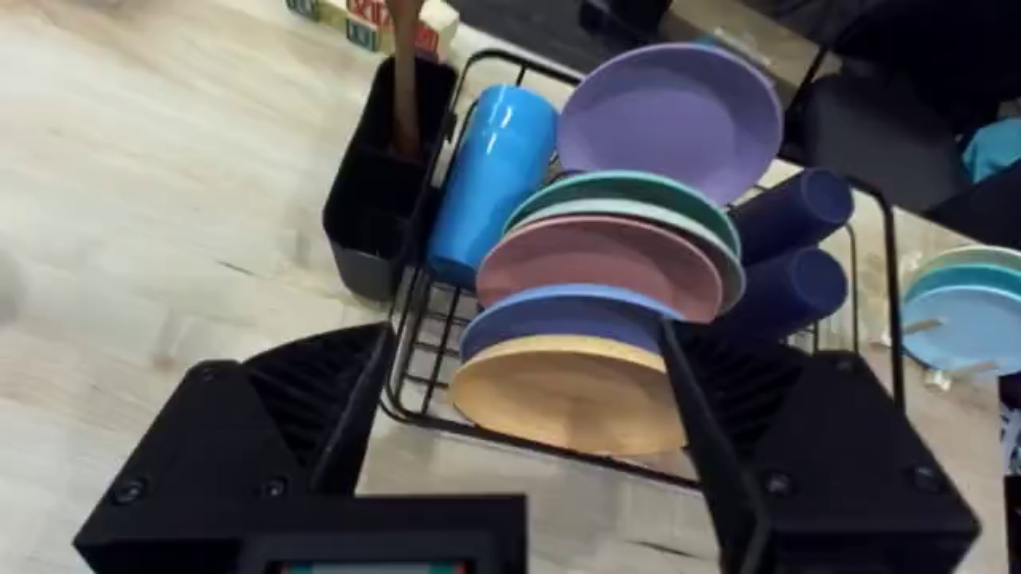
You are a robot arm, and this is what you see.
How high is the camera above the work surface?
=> 46.8 cm
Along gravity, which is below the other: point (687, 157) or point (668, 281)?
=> Point (687, 157)
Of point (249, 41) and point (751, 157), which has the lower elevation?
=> Point (249, 41)
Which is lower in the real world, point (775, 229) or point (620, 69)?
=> Point (775, 229)
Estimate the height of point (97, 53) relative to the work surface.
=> 0.0 cm
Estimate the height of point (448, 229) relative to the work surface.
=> 7.2 cm
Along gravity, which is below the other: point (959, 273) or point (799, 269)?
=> Point (959, 273)
